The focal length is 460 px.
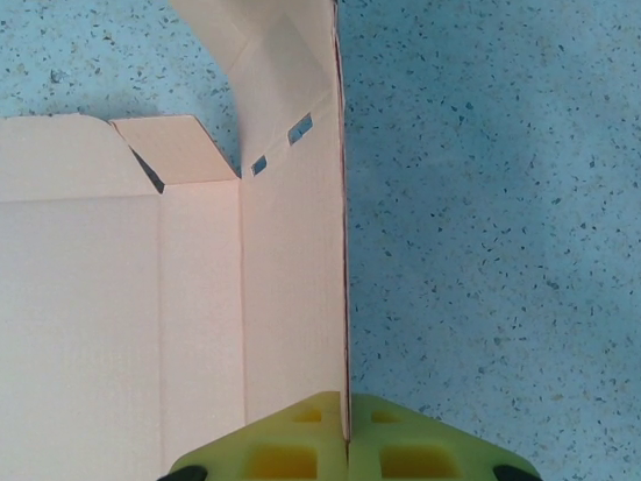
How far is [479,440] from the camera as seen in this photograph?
6.9 centimetres

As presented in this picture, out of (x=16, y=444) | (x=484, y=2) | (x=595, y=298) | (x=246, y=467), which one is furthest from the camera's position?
(x=484, y=2)

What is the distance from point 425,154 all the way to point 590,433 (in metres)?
0.173

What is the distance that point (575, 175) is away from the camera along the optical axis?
9.86 inches

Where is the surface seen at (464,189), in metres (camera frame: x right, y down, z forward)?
(0.079, -0.028, 0.246)

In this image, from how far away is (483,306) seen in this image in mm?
237

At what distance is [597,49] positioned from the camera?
262 millimetres

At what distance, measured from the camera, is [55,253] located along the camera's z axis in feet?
0.749

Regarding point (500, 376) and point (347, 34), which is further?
point (347, 34)

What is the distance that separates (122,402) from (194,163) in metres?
0.119

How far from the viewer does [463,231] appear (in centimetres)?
24.2

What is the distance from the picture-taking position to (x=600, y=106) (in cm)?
25.7

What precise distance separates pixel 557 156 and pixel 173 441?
252mm

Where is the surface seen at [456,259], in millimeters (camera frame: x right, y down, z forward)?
(73, 10, 240)

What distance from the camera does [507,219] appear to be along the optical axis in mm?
245

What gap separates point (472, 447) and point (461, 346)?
0.579ft

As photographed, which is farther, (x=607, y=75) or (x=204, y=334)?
(x=607, y=75)

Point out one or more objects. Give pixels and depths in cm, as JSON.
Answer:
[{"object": "card", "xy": [108, 313], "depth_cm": 22.6}]
